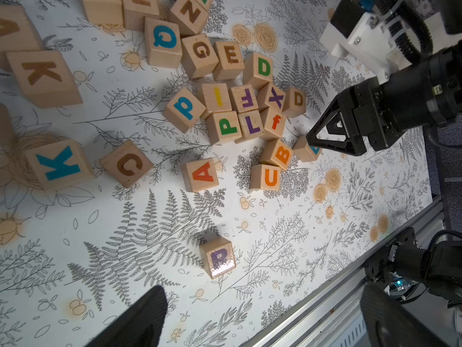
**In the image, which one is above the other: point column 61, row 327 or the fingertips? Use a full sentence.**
In the image, the fingertips are above point column 61, row 327.

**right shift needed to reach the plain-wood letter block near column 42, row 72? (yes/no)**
No.

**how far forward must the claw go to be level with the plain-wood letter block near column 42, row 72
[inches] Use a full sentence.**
Depth-wise, along the approach, the plain-wood letter block near column 42, row 72 lies in front of the fingers by 4.2 in.

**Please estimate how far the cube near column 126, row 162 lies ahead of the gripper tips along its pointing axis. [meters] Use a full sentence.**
The cube near column 126, row 162 lies ahead of the gripper tips, along the gripper axis, by 0.101 m.

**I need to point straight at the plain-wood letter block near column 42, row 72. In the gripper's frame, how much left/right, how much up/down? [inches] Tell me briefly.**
The gripper should go 6.5 in left and 3.4 in up.

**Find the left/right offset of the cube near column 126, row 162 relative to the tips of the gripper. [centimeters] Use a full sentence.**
Measured left/right from the fingertips, the cube near column 126, row 162 sits 11.9 cm left.

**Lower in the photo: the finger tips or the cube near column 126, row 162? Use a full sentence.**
In the photo, the finger tips appear lower than the cube near column 126, row 162.

